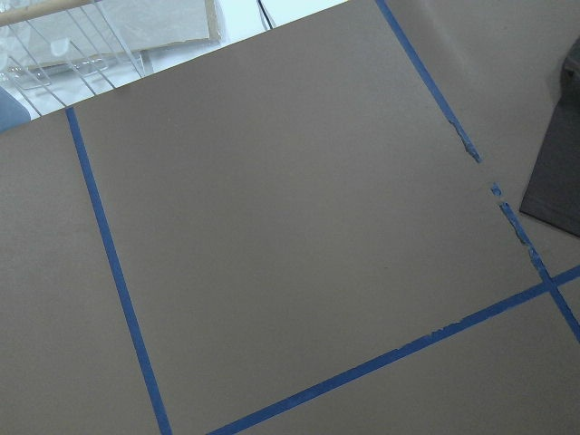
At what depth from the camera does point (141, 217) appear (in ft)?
1.507

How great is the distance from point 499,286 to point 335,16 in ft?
1.209

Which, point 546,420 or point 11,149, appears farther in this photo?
point 11,149

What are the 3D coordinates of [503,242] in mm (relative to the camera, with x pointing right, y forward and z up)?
(221, 437, -23)

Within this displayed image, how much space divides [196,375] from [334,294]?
0.518 ft

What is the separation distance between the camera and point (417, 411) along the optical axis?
0.396m

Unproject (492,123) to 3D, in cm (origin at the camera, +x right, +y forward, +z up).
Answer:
(22.8, 47.5, 10.9)

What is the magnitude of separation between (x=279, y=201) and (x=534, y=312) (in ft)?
0.918

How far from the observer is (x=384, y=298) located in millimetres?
426

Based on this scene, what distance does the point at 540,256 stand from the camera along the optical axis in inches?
17.00

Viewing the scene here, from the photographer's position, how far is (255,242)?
0.447 meters

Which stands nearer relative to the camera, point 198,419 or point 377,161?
point 198,419

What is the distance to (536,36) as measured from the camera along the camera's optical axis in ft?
1.659

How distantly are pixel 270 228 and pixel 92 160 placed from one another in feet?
0.722

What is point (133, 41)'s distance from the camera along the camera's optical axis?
61.7 cm

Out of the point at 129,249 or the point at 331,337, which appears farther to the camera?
the point at 129,249

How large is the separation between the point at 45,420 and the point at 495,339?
444 millimetres

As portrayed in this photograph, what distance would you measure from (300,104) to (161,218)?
8.04 inches

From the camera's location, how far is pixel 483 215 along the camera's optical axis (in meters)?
0.446

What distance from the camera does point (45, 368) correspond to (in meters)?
0.419

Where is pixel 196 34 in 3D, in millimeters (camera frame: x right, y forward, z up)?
(-139, 620, 272)
